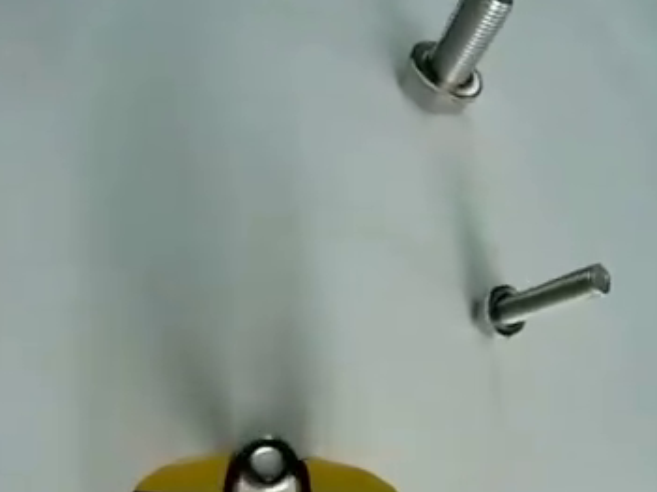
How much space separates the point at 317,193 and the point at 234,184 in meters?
0.031

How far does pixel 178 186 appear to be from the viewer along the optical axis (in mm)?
140

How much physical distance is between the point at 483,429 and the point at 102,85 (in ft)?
0.712

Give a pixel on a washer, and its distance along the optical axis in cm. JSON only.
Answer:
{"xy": [270, 461], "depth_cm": 11.4}

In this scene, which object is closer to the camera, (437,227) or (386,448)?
(386,448)

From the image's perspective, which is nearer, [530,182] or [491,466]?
[491,466]

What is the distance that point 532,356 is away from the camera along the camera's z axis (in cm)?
14.6

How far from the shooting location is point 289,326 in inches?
5.16

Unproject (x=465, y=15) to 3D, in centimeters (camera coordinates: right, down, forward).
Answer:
(5.6, -8.8, 12.9)

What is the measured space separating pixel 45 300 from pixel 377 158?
0.140m

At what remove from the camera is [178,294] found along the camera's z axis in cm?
12.7

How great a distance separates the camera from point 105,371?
113 millimetres

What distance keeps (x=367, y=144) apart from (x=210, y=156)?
0.063 meters

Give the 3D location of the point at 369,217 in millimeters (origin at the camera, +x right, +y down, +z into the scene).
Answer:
(16, -11, 150)

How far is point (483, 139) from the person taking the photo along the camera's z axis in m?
0.176

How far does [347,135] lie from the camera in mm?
161

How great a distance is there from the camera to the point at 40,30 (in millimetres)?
158

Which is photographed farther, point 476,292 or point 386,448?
point 476,292
